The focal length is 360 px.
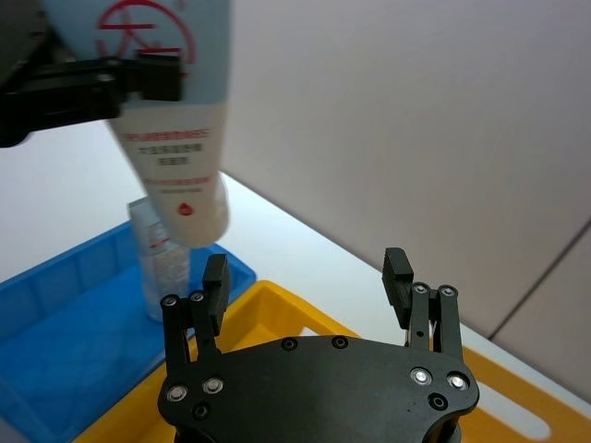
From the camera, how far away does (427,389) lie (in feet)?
0.336

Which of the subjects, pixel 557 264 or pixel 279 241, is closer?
pixel 557 264

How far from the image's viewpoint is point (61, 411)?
336mm

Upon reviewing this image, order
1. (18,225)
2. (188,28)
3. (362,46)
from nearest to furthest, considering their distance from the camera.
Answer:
(188,28)
(362,46)
(18,225)

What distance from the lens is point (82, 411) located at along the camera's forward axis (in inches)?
13.35

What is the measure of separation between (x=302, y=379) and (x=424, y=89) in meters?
0.404

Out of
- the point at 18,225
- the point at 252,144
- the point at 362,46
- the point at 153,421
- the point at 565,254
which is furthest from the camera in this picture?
the point at 252,144

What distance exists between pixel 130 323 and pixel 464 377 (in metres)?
0.403

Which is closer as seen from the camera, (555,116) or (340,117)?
(555,116)

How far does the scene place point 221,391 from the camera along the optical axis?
0.104 meters

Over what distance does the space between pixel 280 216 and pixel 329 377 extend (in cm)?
53.0

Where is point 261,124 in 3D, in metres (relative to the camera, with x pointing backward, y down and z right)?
(-0.604, -0.161, -0.059)

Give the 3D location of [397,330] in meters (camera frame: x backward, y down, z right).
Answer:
(-0.490, 0.149, 0.136)

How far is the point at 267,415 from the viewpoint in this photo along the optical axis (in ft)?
0.316

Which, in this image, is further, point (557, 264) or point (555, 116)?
point (557, 264)

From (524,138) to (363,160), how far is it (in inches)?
7.89

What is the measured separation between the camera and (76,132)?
2.309 ft

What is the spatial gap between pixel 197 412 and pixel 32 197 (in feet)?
1.936

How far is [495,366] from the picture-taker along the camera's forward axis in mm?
329

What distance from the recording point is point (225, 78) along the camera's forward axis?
0.163 m

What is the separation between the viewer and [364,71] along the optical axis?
18.11 inches

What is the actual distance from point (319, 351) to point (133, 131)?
12.9cm

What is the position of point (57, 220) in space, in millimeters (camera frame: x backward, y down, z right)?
(-522, -1, -348)
